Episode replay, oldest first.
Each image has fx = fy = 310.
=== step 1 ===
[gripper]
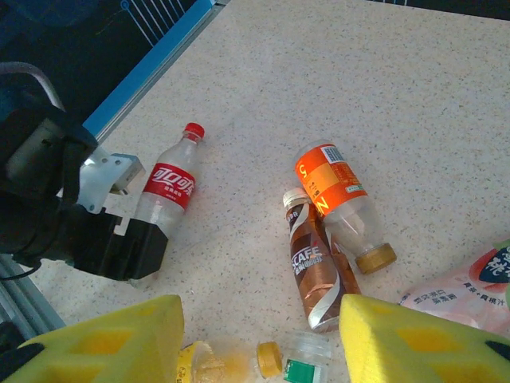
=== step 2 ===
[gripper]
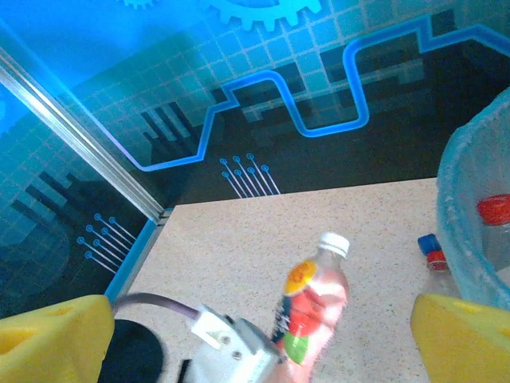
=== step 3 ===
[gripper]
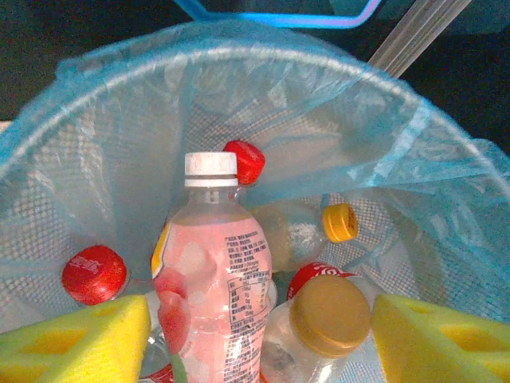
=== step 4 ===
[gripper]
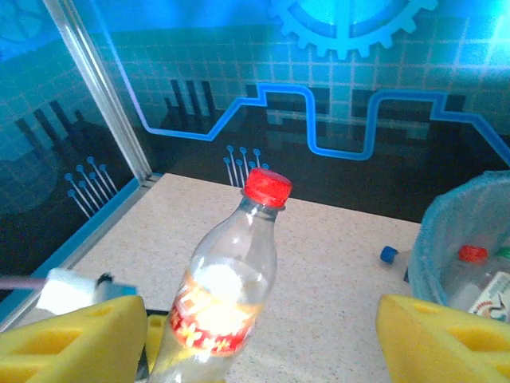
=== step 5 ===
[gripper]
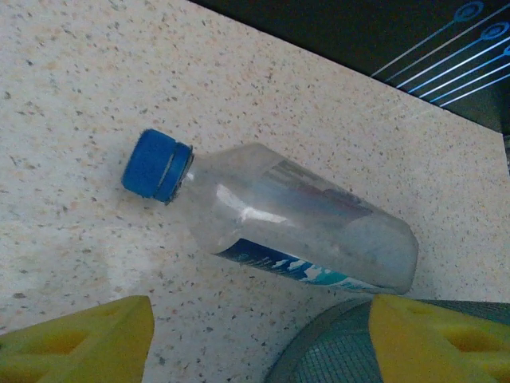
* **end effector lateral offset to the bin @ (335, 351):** 4.0 centimetres to the right
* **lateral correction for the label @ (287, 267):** 1.3 centimetres to the right
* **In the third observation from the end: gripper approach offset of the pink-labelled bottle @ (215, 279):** 5.2 centimetres
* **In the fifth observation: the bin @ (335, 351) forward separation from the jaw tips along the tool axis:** 4.3 centimetres
